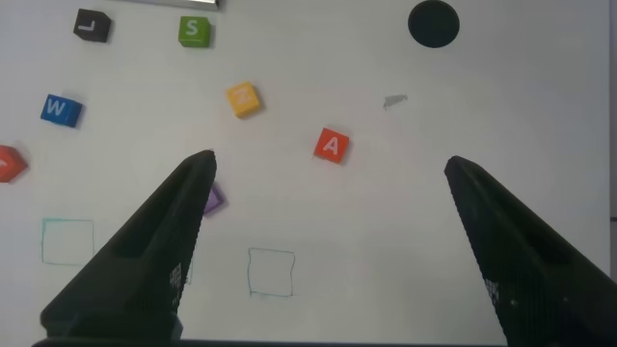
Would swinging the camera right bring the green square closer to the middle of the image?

No.

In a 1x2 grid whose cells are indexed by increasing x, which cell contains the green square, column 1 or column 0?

Column 0.

